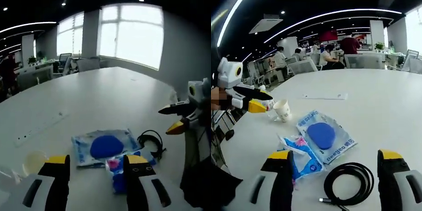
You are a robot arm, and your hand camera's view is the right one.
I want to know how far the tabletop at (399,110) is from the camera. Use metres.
0.307
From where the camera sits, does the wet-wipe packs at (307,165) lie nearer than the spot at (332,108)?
yes
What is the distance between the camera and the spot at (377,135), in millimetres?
258
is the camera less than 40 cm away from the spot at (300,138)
yes
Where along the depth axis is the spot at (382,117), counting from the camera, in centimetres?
31.5
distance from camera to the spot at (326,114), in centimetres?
41.9
